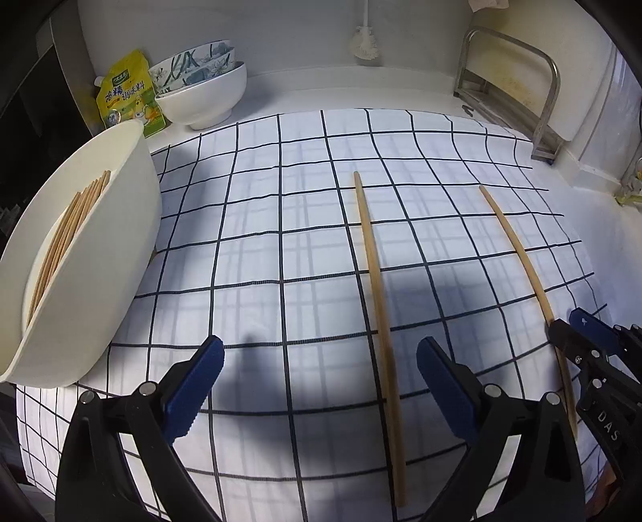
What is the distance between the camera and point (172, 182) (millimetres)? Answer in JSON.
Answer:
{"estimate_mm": 214}
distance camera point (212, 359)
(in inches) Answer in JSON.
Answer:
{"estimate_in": 3.7}
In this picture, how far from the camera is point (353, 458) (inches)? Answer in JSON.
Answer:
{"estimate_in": 3.8}
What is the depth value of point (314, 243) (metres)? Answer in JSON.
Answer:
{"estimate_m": 0.164}
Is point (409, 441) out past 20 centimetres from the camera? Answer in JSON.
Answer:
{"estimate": false}
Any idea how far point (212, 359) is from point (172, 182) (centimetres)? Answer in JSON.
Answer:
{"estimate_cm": 20.8}
